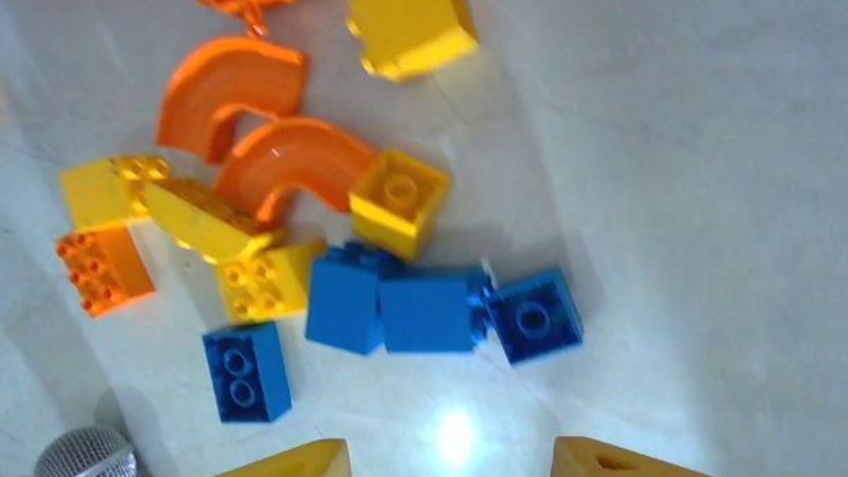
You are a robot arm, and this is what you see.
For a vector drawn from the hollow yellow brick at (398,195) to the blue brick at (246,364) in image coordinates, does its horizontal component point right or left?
Left.
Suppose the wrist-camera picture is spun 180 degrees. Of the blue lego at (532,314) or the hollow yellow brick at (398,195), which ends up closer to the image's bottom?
The hollow yellow brick.
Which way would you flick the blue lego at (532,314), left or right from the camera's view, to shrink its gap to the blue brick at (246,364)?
Left.
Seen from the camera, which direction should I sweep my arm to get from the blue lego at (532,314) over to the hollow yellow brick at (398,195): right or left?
Left.
